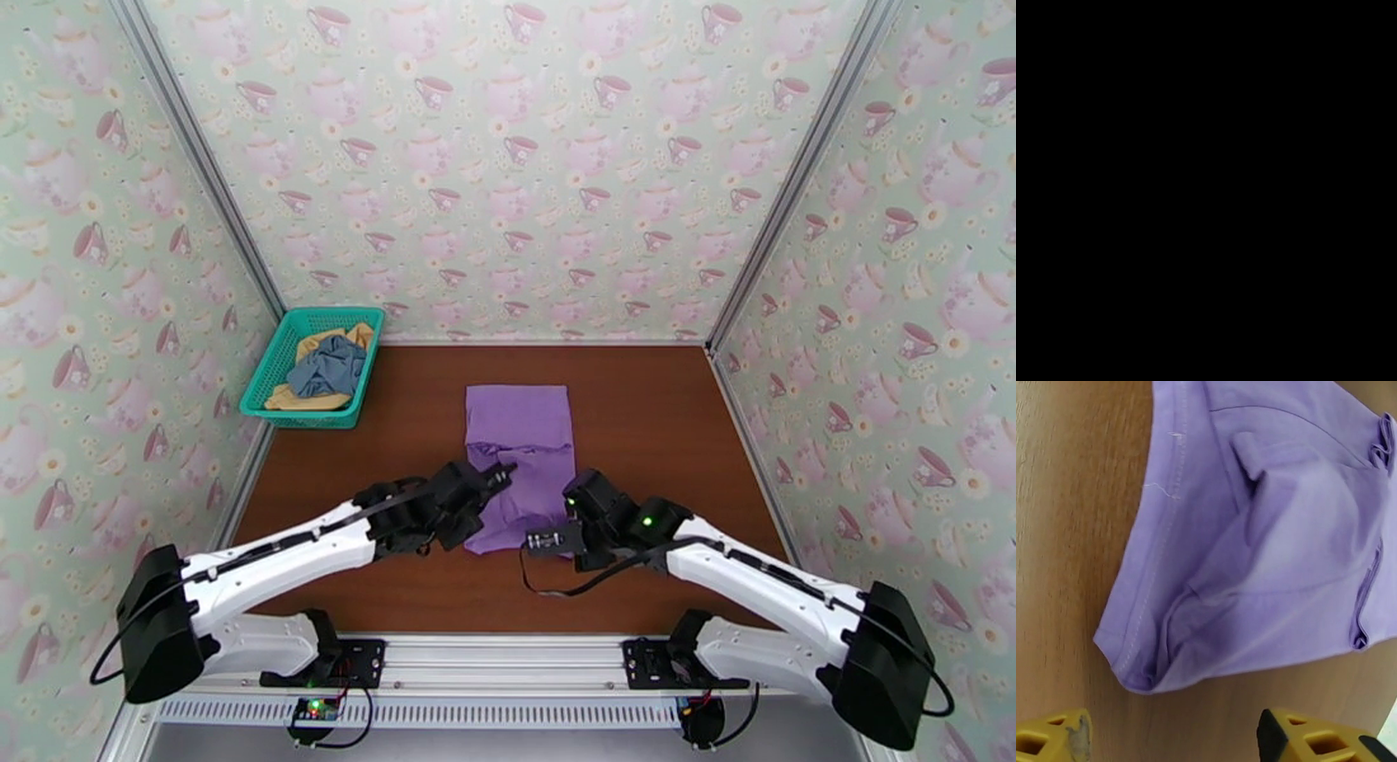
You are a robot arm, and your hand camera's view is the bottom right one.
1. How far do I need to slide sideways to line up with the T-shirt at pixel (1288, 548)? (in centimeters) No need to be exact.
right: 7 cm
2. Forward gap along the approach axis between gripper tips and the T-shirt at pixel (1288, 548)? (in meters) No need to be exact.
0.11 m
